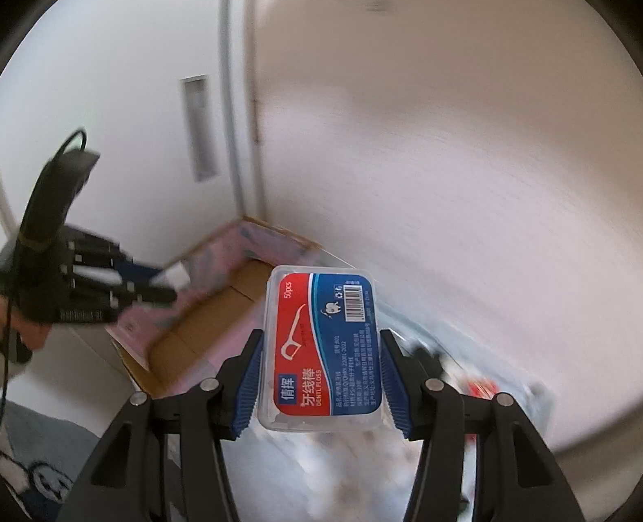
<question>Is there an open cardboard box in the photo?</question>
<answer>Yes, there is an open cardboard box in the photo.</answer>
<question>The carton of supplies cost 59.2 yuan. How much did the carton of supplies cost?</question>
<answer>59.2 yuan</answer>
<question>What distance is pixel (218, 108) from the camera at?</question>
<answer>About 354 millimetres.</answer>
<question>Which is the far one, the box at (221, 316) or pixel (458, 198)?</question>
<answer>The box at (221, 316).</answer>
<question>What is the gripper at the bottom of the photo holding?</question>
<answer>It is holding a clear plastic case of floss picks with a red and blue label.</answer>
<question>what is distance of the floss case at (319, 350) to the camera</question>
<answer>About 103 millimetres.</answer>
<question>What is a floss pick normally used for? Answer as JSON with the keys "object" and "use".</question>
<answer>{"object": "floss pick", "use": "cleaning between the teeth"}</answer>
